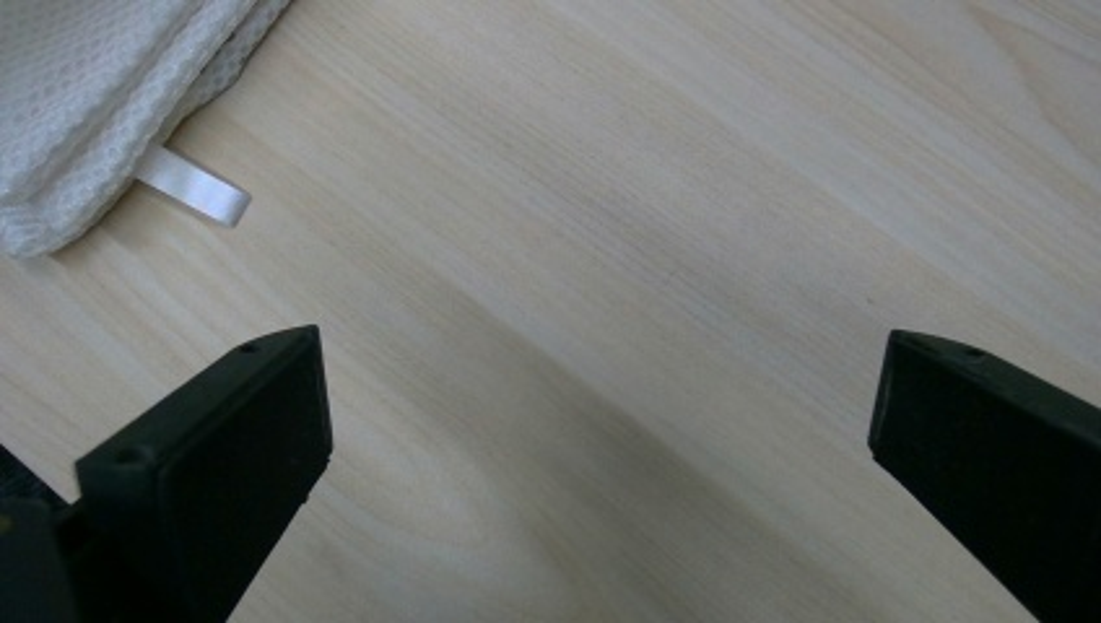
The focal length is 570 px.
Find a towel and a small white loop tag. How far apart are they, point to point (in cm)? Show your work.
Towel: at (89, 89), depth ~ 15.8 cm
Small white loop tag: at (196, 188), depth ~ 15.5 cm
Difference across the image ~ 4.3 cm
Depth difference = 15.8 - 15.5 = 0.3 cm
Distance = sqrt(difference across the image**2 + depth difference**2) = sqrt(4.3**2 + 0.3**2) = 4.3 cm
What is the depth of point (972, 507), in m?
0.07
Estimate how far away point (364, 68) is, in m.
0.16
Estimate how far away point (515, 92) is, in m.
0.16
